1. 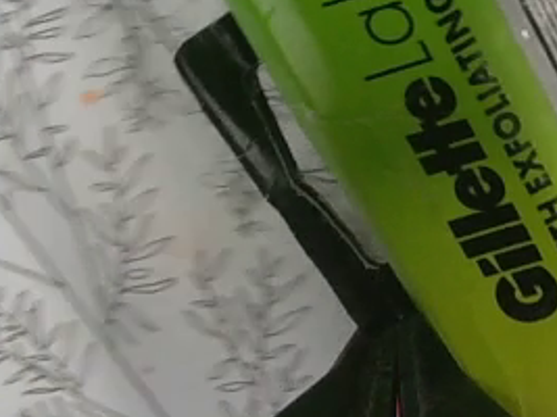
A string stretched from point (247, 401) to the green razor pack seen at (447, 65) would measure 0.09 m.
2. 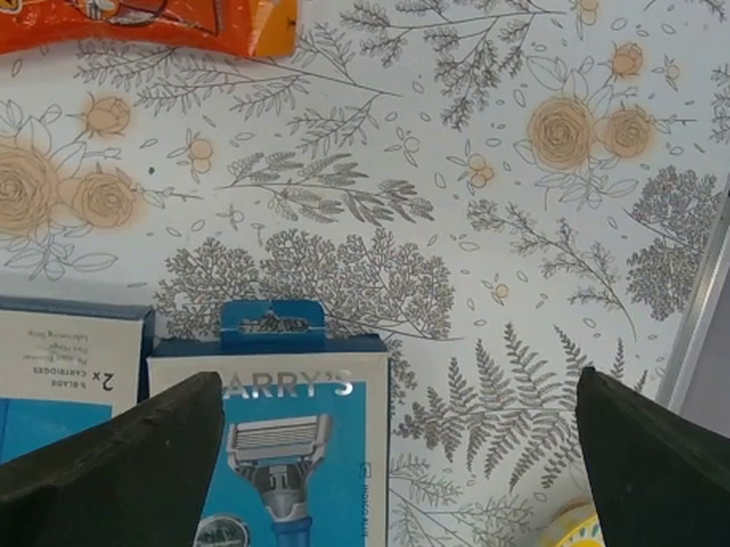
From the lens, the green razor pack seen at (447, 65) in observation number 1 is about 0.10 m away.
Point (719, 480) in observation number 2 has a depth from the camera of 0.08 m.
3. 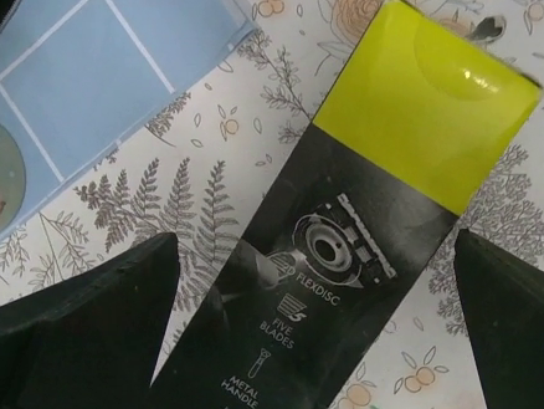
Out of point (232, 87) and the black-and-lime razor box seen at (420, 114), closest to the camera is the black-and-lime razor box seen at (420, 114).
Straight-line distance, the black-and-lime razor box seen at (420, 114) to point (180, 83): 0.16 m.
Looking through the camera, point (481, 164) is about 0.13 m away.
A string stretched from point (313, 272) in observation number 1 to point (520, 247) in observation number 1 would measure 0.06 m.
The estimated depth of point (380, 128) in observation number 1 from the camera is 0.11 m.
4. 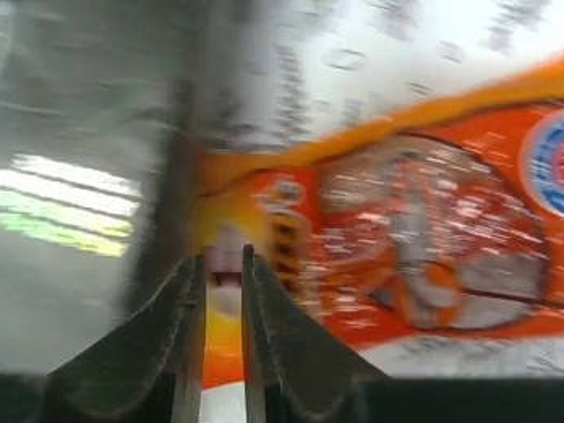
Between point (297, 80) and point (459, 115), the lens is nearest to point (459, 115).
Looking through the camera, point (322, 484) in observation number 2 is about 0.31 m away.
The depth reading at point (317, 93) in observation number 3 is 0.24 m.
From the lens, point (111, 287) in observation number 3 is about 0.11 m away.
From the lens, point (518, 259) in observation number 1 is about 0.11 m away.
